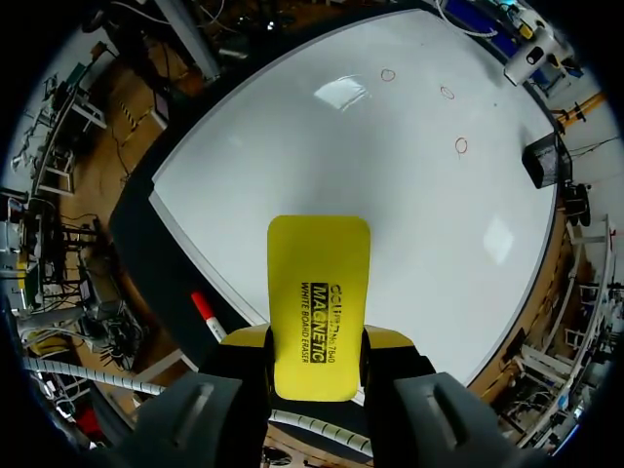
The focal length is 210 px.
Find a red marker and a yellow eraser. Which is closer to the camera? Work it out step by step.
Red marker: pixel (198, 297), depth ≈ 21.6 cm
Yellow eraser: pixel (319, 253), depth ≈ 9.5 cm
Compare the depths: 9.5 < 21.6
Answer: yellow eraser
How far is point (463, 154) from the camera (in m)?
0.220
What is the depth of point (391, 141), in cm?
22.4
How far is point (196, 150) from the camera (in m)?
0.232
